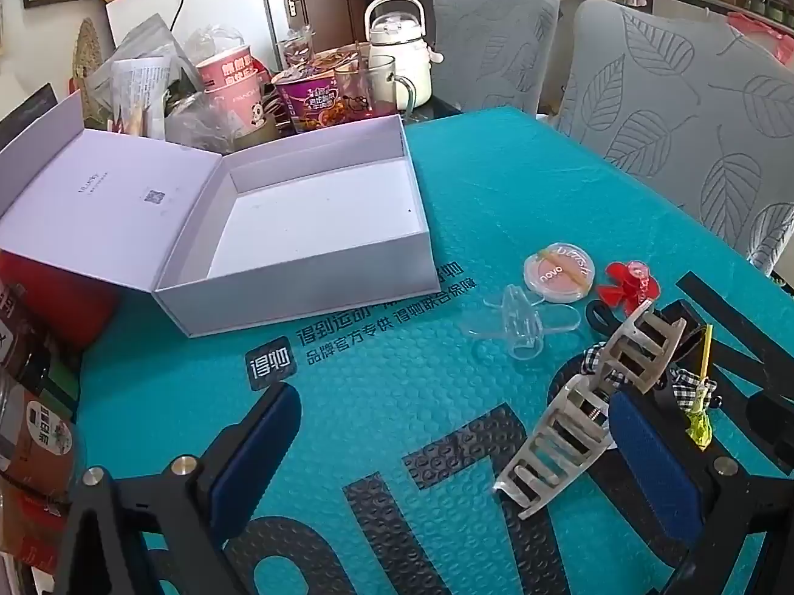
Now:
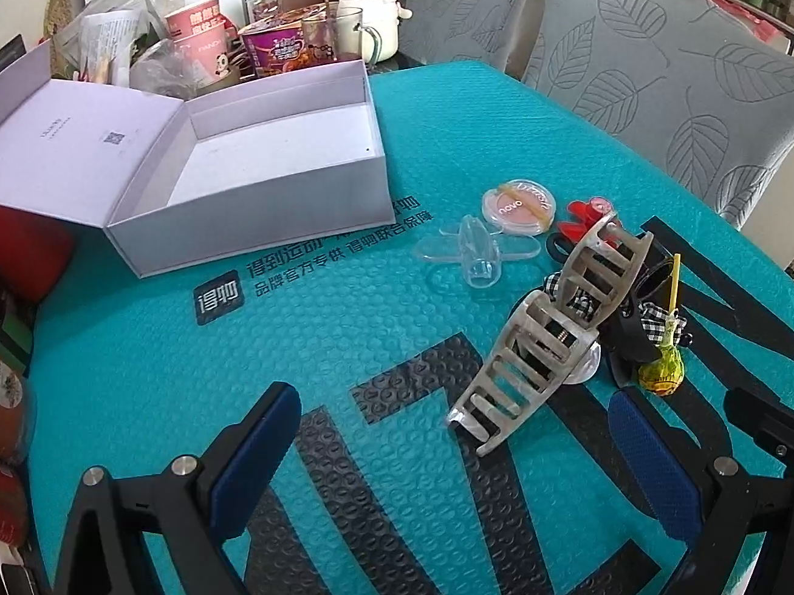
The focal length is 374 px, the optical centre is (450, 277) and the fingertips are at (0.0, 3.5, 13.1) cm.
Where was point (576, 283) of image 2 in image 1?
[613, 366]
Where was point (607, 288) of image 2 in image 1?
[640, 370]
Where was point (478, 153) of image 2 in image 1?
[518, 212]
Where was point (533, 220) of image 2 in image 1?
[573, 287]
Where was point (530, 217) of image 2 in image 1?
[570, 283]
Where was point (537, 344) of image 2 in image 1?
[576, 426]
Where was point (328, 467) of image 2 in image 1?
[383, 528]
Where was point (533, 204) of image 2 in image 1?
[572, 270]
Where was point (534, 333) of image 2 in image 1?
[574, 417]
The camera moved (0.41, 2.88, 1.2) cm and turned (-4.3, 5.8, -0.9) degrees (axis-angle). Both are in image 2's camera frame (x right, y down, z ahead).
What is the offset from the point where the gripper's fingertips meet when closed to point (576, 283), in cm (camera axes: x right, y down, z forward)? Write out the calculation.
Match in image 1: (613, 366)
Lens distortion: too large to triangulate
Depth ≈ 16.3 cm
Right of the camera ≈ 5.8 cm
Down from the camera ≈ 0.3 cm
Offset = (right, down, depth) - fingertips = (5.8, 0.3, 16.3) - (0.0, 3.5, 13.1) = (5.8, -3.2, 3.2) cm
Would the fingertips close on that exact spot? no
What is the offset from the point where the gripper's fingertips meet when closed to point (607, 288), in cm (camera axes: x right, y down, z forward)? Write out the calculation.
Match in image 1: (640, 370)
Lens distortion: too large to triangulate
Depth ≈ 15.9 cm
Right of the camera ≈ 7.1 cm
Down from the camera ≈ 0.5 cm
Offset = (right, down, depth) - fingertips = (7.1, 0.5, 15.9) - (0.0, 3.5, 13.1) = (7.1, -3.0, 2.8) cm
Would the fingertips close on that exact spot? no
